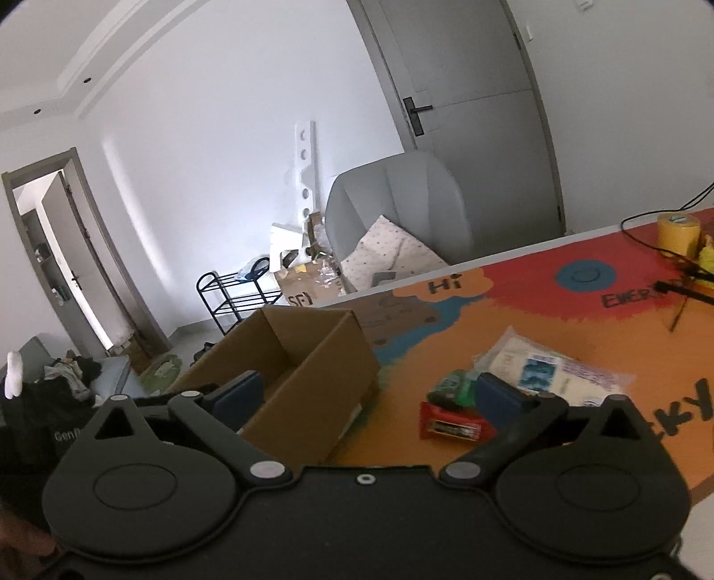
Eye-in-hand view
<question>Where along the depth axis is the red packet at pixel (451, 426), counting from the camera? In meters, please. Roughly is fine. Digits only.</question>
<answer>0.26</answer>
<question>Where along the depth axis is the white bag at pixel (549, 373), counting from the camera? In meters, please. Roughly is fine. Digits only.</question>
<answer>0.23</answer>
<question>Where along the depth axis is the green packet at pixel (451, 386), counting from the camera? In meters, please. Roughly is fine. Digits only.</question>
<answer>0.28</answer>
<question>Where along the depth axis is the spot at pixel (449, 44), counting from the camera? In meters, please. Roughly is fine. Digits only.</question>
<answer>1.42</answer>
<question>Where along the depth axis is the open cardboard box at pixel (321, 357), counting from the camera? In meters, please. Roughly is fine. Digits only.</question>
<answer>0.29</answer>
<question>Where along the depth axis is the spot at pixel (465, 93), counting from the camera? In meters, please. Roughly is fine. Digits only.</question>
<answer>1.56</answer>
